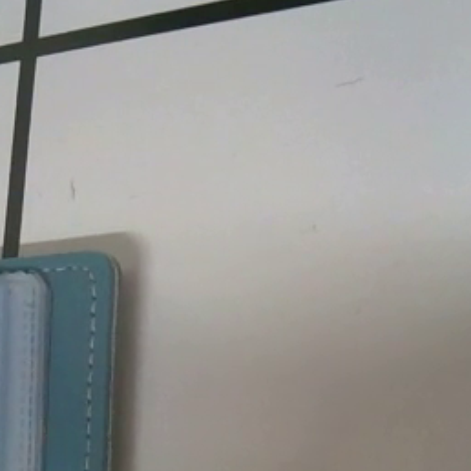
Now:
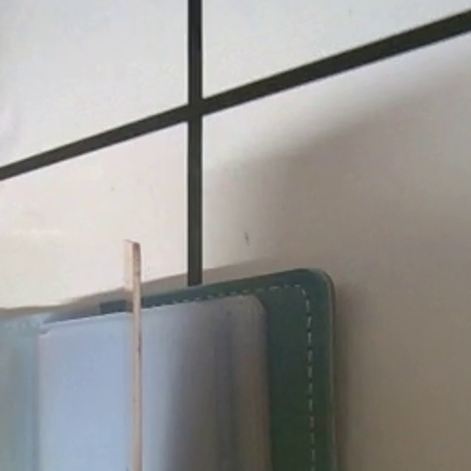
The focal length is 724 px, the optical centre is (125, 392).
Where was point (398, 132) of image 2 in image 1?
[235, 96]
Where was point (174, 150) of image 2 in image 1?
[3, 92]
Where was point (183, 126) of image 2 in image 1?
[15, 66]
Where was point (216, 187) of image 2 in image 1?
[44, 133]
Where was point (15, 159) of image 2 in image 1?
out of view
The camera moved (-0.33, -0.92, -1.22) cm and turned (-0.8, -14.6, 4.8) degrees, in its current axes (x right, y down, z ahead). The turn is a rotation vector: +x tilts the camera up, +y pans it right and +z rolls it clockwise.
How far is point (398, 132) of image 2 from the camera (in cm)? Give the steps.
Match in image 1: (235, 96)
Lens distortion: small
With the camera's turn undone = (235, 96) rotated by (0.8, 14.6, -4.8) degrees = (408, 46)
Shift in y = 46 − 132 = -86 px
Pixels from centre = 46 − 392 = -346 px
Depth = (focal length × move down − pixels from centre × move ahead) ÷ shift = (724 × (-0.92) − (-346) × (-1.22)) ÷ (-86) = (-666.08 − 422.12) ÷ (-86) = -1088.2 ÷ (-86) = 12.7 cm
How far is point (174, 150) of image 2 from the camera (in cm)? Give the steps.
Match in image 1: (3, 92)
Lens distortion: small
With the camera's turn undone = (3, 92) rotated by (0.8, 14.6, -4.8) degrees = (164, 88)
Shift in y = 88 − 150 = -62 px
Pixels from centre = 88 − 392 = -304 px
Depth = (focal length × move down − pixels from centre × move ahead) ÷ shift = (724 × (-0.92) − (-304) × (-1.22)) ÷ (-62) = (-666.08 − 370.88) ÷ (-62) = -1036.96 ÷ (-62) = 16.7 cm
